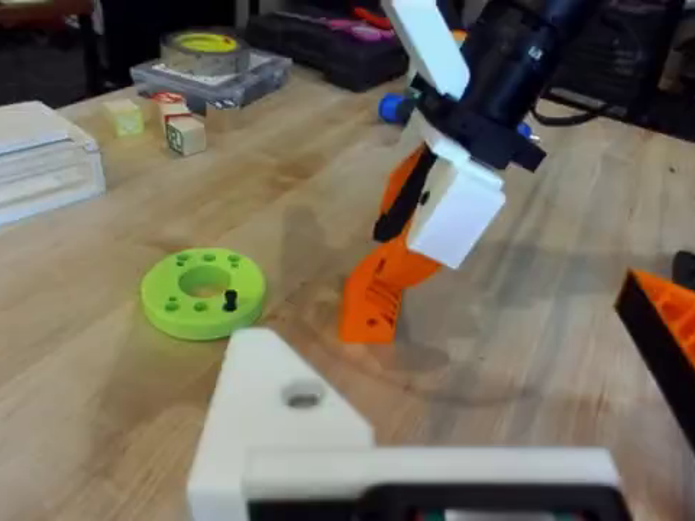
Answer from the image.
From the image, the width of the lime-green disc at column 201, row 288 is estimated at 0.086m.
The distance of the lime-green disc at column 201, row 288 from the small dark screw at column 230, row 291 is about 0.047m.
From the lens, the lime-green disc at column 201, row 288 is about 0.408m away.
